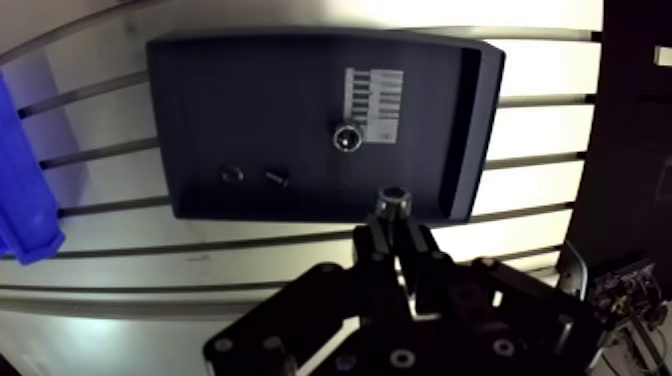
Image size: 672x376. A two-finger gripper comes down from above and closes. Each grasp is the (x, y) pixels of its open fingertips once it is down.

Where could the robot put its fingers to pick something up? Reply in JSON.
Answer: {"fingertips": [[317, 137], [377, 127]]}

